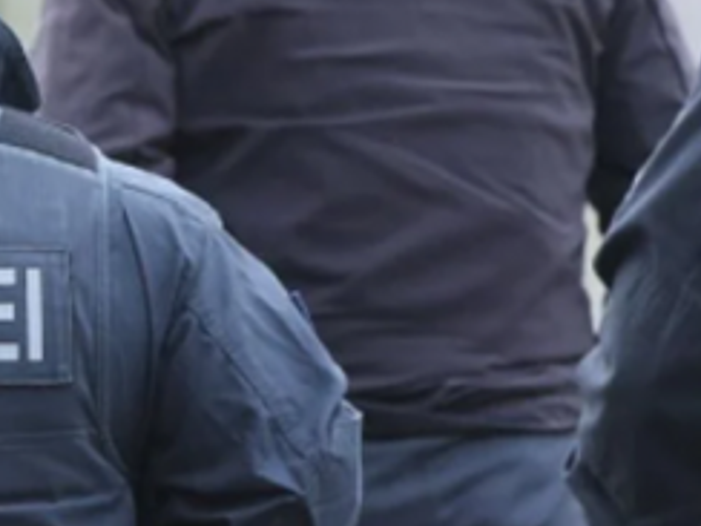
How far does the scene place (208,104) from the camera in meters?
10.6

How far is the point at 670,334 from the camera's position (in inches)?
353

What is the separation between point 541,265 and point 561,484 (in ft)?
1.09

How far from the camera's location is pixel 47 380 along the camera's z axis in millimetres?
7725

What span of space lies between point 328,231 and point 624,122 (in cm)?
76

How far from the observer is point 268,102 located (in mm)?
10523

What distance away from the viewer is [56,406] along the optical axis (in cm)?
774

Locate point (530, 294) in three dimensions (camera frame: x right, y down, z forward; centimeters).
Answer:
(26, 5, 1062)

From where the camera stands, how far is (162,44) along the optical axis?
34.7ft

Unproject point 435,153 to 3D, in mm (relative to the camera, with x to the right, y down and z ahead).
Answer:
(121, -156, 10538)

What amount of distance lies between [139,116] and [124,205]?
8.21 feet

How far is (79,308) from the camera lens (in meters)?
7.76

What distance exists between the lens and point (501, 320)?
10.5m

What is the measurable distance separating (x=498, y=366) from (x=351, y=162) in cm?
36

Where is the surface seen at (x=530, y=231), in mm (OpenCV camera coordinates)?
(260, -46, 10643)

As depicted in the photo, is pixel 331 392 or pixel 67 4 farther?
pixel 67 4

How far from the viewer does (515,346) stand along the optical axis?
10534 millimetres

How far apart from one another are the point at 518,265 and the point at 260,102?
447mm

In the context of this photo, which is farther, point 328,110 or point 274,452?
point 328,110

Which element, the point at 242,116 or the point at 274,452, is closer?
the point at 274,452

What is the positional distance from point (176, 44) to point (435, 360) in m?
0.62
